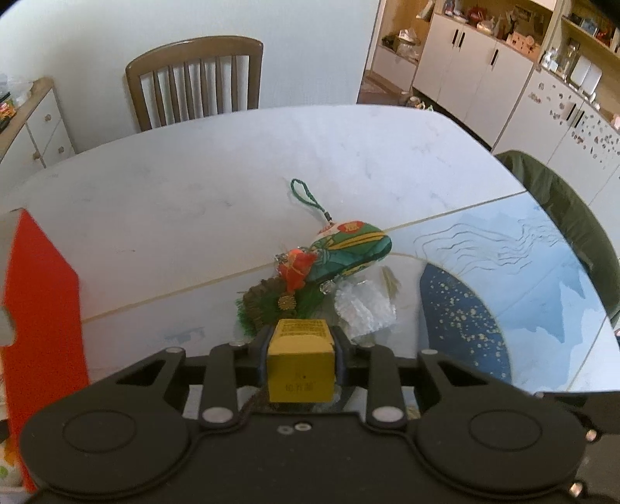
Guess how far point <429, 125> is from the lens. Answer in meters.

~0.493m

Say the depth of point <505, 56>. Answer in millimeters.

~1233mm

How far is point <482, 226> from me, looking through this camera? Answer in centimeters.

~34.7cm

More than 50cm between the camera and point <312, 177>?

no

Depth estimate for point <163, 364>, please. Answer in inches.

~3.3in

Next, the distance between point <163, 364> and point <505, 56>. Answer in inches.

~93.0in

